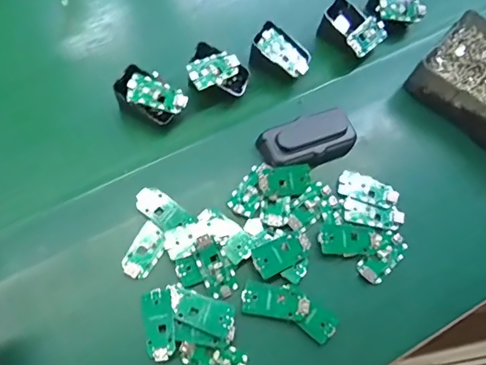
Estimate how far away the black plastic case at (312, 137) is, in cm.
48.1
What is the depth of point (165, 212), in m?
0.439
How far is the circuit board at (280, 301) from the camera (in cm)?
42.2
